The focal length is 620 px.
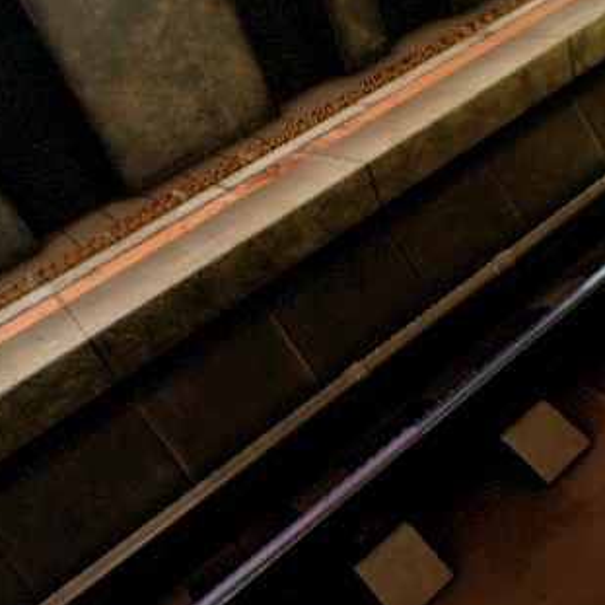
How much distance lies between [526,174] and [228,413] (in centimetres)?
285

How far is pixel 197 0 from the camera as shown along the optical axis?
202 inches

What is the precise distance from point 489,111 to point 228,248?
2.18m

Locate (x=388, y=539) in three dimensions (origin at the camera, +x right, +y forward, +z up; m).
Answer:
(0.41, 2.92, -1.14)

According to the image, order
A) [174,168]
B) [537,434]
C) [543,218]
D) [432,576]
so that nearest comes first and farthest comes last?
1. [432,576]
2. [537,434]
3. [543,218]
4. [174,168]

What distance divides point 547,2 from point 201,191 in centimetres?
364

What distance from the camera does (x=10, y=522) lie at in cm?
343

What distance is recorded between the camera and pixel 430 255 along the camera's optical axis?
4370mm

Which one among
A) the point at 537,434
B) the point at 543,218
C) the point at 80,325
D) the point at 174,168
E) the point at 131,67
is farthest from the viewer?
the point at 174,168

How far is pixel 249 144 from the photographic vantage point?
536 centimetres

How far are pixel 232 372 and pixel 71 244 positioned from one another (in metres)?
1.92

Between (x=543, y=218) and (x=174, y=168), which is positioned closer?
(x=543, y=218)

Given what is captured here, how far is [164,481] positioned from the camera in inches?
145

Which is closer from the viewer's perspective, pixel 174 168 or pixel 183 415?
pixel 183 415

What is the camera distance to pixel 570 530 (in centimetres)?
278

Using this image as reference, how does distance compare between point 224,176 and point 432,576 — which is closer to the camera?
point 432,576

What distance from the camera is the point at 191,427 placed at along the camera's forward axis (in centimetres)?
376

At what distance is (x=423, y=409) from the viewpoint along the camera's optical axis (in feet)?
12.4

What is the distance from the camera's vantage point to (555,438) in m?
3.13

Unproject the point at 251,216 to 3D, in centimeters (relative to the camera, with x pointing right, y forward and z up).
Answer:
(-31, 402, 54)

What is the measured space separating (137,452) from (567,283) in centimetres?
293

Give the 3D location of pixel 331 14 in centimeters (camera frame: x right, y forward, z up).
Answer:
(28, 572, 259)

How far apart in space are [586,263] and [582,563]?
2367 millimetres
